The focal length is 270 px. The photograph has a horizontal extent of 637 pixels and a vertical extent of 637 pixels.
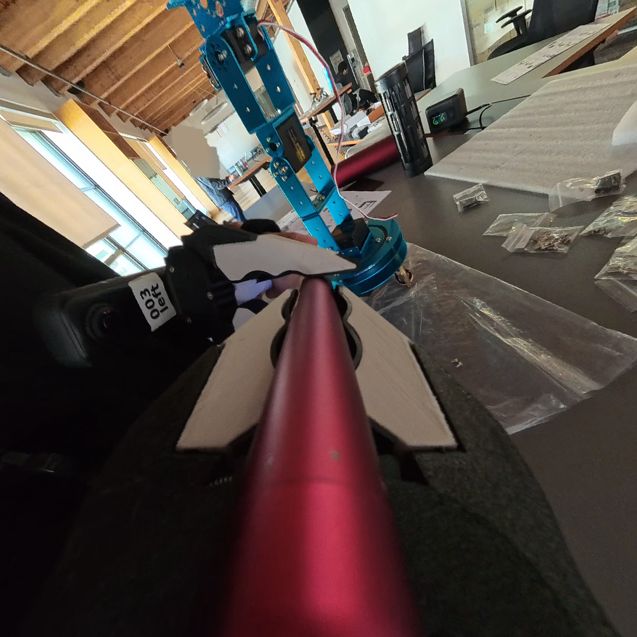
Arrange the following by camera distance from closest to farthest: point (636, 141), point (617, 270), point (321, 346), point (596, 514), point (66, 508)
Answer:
point (321, 346) < point (596, 514) < point (66, 508) < point (617, 270) < point (636, 141)

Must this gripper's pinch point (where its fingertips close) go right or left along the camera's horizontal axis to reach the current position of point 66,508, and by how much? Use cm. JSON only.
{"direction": "left", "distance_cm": 16.5}

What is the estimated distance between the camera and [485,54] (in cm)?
399.8

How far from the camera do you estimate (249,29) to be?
0.697 feet

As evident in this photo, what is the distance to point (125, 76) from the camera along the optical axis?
471.2 centimetres

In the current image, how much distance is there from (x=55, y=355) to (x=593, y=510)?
0.313m

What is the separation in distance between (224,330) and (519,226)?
340 mm

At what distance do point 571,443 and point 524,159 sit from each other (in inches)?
16.02

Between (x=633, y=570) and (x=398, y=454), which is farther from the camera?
(x=633, y=570)

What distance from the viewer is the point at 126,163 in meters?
3.945

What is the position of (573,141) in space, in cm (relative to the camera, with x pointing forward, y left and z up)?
(36.1, -34.3, 23.9)

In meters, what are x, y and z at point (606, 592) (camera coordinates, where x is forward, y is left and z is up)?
(0.131, -0.142, -0.134)

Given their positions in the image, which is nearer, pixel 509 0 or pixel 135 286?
pixel 135 286

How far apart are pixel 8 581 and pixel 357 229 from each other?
0.371m

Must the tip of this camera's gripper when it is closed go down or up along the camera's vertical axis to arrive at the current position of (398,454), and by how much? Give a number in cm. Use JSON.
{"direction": "down", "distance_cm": 4.7}

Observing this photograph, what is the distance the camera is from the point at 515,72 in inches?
59.68

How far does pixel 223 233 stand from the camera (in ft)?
0.572

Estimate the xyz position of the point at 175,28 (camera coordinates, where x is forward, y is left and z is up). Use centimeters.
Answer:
(466.7, 249.4, 507.2)

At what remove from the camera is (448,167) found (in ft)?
1.637

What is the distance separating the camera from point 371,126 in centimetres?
269.7

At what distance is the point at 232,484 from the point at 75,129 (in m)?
5.490

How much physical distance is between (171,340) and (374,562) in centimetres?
30.1

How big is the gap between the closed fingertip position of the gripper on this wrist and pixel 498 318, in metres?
0.201

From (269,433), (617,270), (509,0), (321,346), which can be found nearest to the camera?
(269,433)

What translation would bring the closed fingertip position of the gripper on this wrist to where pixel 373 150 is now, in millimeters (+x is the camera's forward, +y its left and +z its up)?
(507, -137, 398)

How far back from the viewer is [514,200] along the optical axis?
35.1cm

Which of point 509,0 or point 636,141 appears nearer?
point 636,141
